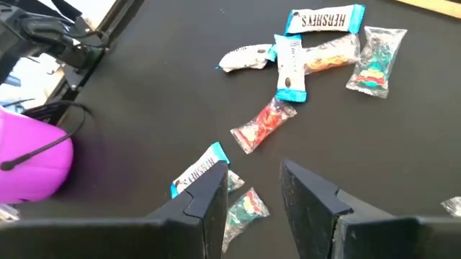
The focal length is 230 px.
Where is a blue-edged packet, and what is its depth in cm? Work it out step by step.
Pixel: (340, 18)
Endpoints: (287, 19), (362, 18)
Span in the image = √((362 - 287)² + (19 - 18)²) = 75 px
Real span ≈ 8.9 cm
Distance = focal length · real span / span in the image = 230 · 8.9 / 75 = 27.3 cm
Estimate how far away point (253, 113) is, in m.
0.30
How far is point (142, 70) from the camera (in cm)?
43.8
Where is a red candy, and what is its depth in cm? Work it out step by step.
Pixel: (250, 134)
Endpoints: (238, 142), (289, 104)
Span in the image = √((289 - 238)² + (142 - 104)²) = 64 px
Real span ≈ 7.8 cm
Distance = focal length · real span / span in the image = 230 · 7.8 / 64 = 28.0 cm
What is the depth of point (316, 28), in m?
0.28
